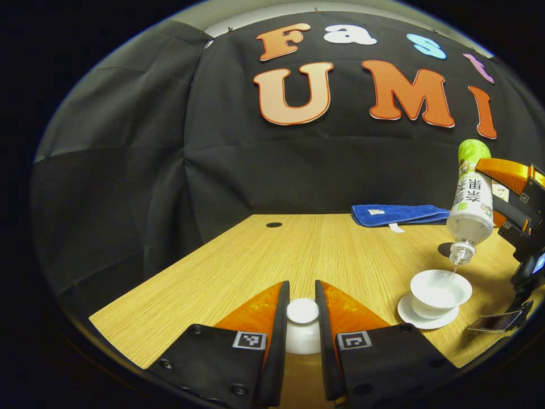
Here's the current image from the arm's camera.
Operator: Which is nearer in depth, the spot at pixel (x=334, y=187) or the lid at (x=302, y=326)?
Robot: the lid at (x=302, y=326)
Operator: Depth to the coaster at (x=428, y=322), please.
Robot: roughly 10.2 cm
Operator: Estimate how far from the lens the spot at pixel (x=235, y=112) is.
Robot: roughly 63.9 cm
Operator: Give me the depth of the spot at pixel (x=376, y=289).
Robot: roughly 22.4 cm
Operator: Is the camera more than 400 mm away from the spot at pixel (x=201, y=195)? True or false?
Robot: true
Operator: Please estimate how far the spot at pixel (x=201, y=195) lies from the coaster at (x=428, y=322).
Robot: roughly 82.4 cm
